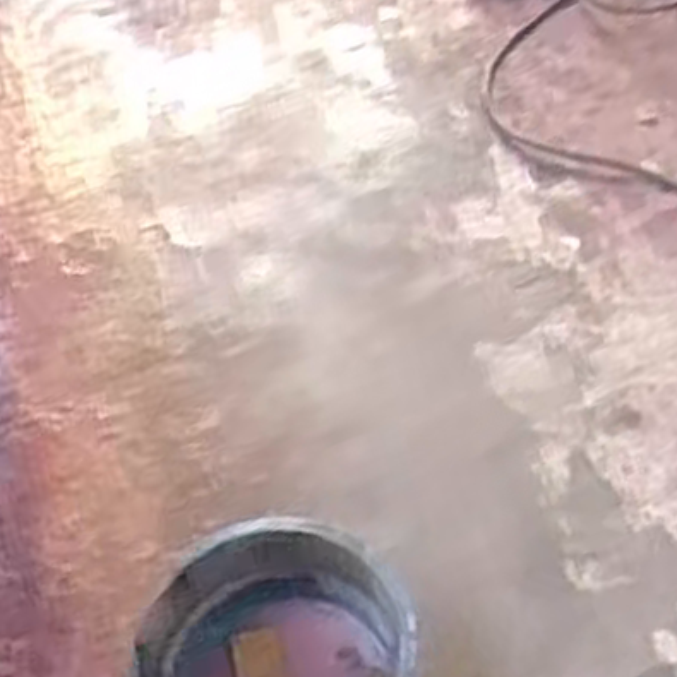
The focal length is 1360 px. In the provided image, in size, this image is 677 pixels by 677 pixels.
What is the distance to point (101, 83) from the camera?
1733mm

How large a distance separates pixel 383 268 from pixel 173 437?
31.1cm

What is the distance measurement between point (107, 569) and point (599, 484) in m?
0.543

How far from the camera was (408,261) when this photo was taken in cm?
153.7

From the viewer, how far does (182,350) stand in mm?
1616

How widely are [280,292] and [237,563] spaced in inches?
16.57

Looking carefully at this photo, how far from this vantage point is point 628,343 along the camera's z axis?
1.500 metres

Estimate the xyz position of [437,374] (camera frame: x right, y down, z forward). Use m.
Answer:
(0.108, 0.039, 1.483)

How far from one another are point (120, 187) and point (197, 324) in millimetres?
202

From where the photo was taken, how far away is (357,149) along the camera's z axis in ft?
5.234

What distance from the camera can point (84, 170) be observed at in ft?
5.546

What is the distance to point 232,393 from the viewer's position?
1575mm

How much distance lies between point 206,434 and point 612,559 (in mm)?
482

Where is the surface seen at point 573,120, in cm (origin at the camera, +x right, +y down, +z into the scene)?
(27.3, -25.1, 161.1)

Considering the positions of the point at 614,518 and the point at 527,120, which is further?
the point at 527,120

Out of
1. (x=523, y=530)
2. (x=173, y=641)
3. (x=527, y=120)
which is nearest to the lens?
(x=173, y=641)

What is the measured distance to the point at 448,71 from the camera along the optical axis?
5.368 ft

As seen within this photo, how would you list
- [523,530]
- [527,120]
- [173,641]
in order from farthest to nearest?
[527,120] > [523,530] > [173,641]

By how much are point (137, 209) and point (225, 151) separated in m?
0.126

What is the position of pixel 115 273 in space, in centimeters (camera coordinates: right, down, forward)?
(-26.7, -7.7, 165.3)

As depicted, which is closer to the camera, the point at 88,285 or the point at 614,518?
the point at 614,518

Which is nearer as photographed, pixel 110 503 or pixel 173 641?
pixel 173 641

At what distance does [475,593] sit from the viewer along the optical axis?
140.0 centimetres
